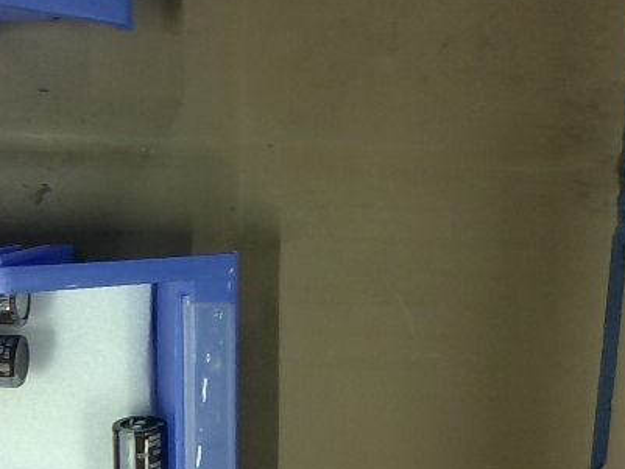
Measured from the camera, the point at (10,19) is 41.6 cm away.
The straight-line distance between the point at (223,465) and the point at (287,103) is 21.4 cm.
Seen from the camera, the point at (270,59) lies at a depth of 43.5 cm.
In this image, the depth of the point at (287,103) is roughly 43.7 cm.
